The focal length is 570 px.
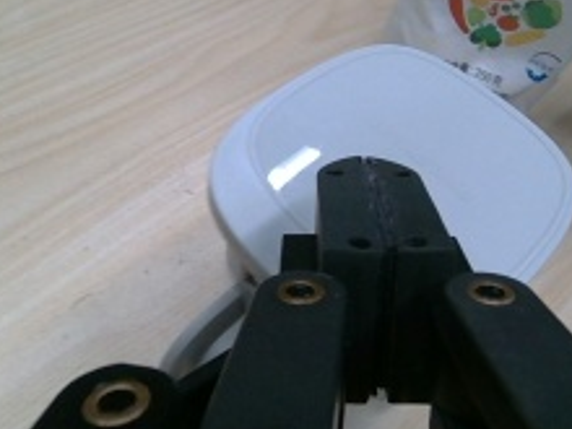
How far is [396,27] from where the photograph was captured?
312mm

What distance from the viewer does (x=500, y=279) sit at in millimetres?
78

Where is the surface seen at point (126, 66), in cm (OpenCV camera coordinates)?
(-8.3, -7.8, 30.1)

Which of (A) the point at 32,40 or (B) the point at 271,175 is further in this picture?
(A) the point at 32,40

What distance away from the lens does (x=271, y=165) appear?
0.133 meters

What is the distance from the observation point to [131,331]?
22.0 cm

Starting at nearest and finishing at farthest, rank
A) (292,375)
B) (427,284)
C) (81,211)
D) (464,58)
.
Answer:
(292,375) < (427,284) < (81,211) < (464,58)

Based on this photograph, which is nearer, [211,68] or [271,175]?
[271,175]

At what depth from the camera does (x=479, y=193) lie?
0.140 meters

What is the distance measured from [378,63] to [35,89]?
0.190 m

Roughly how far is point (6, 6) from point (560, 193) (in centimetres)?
29.9

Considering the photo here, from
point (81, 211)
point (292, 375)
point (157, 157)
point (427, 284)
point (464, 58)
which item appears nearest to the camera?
point (292, 375)

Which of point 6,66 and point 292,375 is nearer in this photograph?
point 292,375

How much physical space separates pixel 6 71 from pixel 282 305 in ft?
0.867

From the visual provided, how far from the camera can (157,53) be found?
1.015ft

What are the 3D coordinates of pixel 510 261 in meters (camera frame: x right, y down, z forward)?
(0.052, 0.011, 0.127)

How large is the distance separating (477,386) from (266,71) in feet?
0.887

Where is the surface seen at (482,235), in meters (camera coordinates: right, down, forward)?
(0.047, 0.005, 0.131)

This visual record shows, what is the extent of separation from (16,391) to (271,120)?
0.449 ft

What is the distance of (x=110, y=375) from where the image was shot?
65 millimetres

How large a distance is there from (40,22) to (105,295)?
0.169 metres

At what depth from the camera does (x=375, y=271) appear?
0.278 ft

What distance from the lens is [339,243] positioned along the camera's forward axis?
0.286 feet
